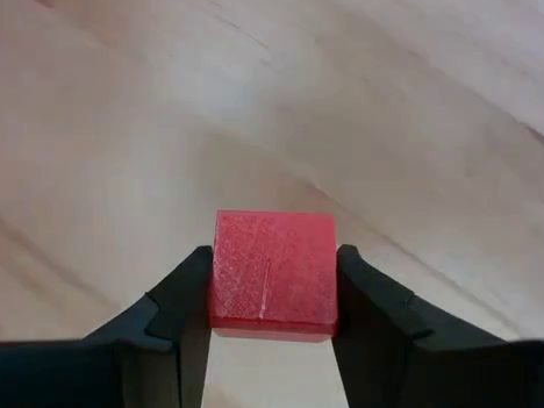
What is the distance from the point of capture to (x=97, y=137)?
125 mm

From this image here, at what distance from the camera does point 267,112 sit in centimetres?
11.4

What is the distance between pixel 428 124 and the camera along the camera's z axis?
108 millimetres

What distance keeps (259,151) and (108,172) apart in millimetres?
55

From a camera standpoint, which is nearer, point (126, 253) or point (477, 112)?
point (477, 112)

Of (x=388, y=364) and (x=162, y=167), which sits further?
(x=162, y=167)

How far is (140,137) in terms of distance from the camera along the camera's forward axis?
122 mm

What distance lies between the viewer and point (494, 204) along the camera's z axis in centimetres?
11.2

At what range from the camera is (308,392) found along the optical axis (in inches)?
5.62

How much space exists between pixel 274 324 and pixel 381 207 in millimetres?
51

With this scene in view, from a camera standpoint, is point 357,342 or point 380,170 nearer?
point 357,342

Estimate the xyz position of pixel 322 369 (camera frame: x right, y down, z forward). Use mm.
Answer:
(18, 60, 138)

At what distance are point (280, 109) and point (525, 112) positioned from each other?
0.06 meters

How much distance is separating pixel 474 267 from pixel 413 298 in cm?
5.3

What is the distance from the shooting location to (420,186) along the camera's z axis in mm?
113

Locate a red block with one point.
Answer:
[273, 272]

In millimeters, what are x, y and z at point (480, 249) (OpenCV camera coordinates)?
(61, 13, 116)

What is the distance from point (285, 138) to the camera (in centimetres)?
11.5
